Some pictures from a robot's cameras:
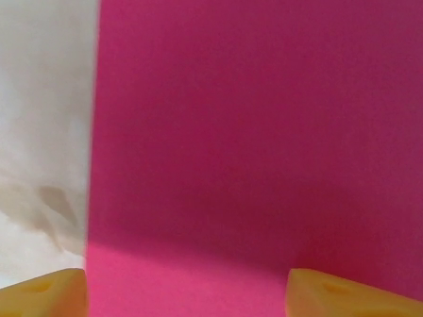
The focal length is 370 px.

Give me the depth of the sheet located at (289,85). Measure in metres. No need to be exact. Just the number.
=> 0.08
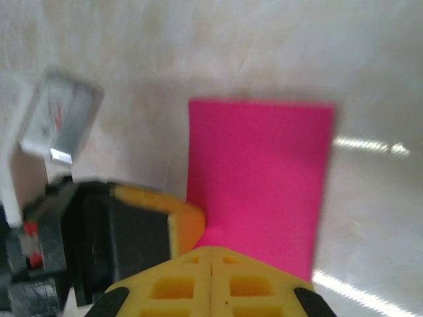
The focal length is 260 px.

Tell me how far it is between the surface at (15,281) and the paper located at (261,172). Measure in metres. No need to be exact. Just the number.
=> 0.13
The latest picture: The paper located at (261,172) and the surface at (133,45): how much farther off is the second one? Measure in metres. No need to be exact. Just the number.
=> 0.06
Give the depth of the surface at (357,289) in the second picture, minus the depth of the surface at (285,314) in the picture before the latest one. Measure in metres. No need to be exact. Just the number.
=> 0.02
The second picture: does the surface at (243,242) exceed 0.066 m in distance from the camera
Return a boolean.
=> True
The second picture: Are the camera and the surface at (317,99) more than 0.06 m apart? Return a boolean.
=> True
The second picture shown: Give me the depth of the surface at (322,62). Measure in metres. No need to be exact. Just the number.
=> 0.12
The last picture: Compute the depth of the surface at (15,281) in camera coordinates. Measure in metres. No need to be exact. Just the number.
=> 0.11
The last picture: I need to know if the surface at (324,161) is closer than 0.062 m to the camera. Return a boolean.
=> False
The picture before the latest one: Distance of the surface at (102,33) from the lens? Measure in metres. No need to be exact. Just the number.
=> 0.09
